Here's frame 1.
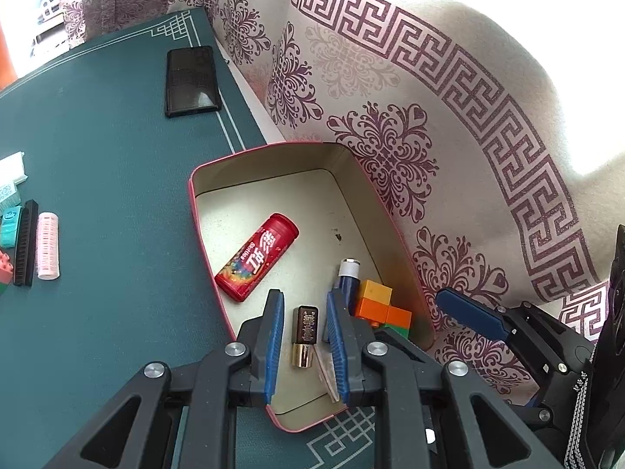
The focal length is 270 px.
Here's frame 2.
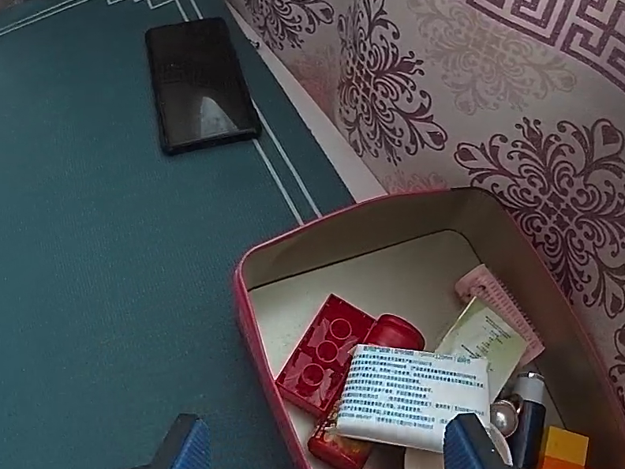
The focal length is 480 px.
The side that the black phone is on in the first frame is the left.
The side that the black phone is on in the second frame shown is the left.
